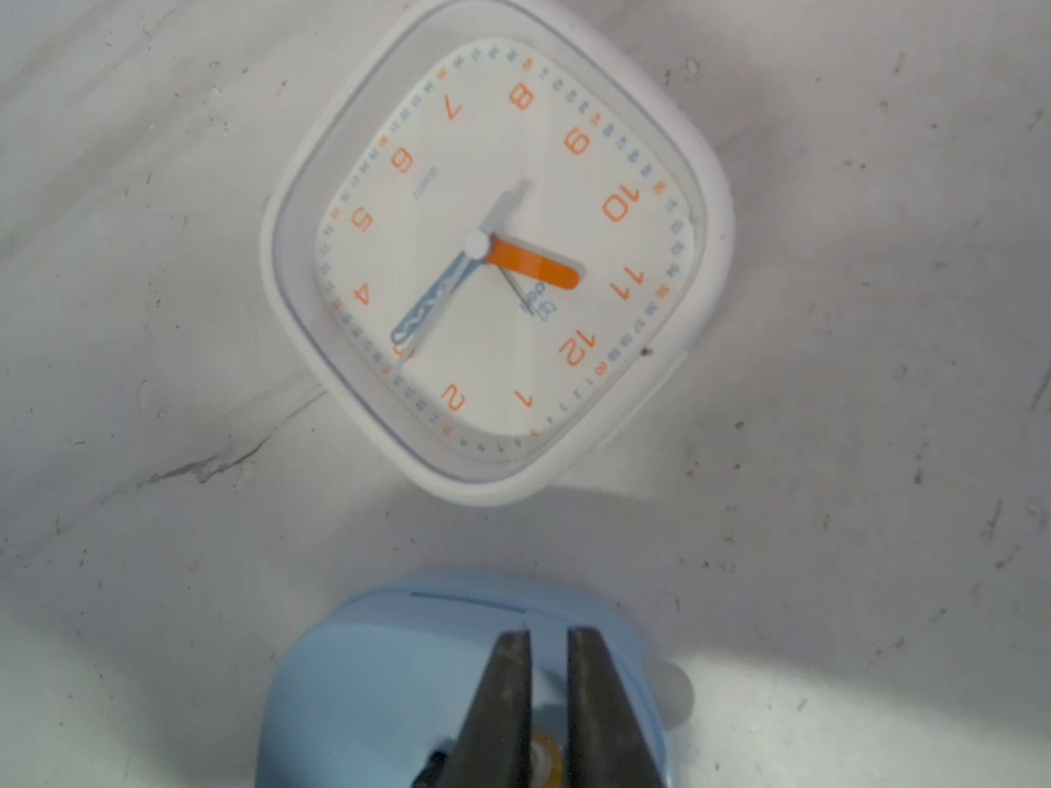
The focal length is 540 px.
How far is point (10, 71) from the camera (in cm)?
24.4
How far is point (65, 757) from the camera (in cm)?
19.3
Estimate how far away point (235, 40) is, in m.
0.20
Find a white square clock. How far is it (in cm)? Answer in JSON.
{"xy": [496, 228], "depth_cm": 12.3}
